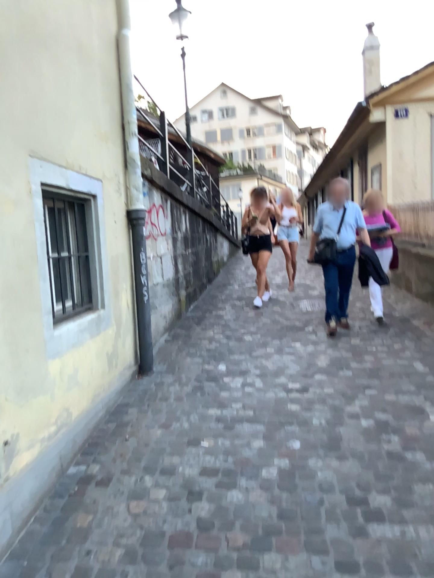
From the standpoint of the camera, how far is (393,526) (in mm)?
2006

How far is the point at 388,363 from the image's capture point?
155 inches

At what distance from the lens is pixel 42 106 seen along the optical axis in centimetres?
251

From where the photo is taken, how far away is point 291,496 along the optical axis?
7.29ft

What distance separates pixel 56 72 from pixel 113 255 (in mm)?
1344

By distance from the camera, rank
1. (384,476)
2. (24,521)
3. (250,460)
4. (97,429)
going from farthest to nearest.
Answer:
(97,429) > (250,460) > (384,476) > (24,521)

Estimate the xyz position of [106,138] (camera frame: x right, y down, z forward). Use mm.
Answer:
(-795, -1050, 3471)

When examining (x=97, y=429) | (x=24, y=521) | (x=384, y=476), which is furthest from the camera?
(x=97, y=429)

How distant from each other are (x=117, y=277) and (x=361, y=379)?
200 centimetres

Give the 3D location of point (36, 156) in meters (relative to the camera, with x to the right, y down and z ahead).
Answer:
(-0.92, -0.65, 2.44)

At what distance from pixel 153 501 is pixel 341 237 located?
3466 millimetres

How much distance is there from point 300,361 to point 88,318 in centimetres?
188

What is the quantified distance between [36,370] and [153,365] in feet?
6.21

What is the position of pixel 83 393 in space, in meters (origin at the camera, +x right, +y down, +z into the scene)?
(-0.80, 0.66, 2.89)

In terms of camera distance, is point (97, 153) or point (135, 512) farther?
point (97, 153)

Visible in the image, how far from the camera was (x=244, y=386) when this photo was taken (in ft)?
11.7

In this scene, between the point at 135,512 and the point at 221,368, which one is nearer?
the point at 135,512

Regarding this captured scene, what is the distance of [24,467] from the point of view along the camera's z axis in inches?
84.9

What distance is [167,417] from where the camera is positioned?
3.07 metres

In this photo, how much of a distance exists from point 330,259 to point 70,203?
284cm

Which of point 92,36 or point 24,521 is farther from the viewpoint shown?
point 92,36

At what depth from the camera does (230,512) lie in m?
2.12

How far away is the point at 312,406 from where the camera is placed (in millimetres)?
3168
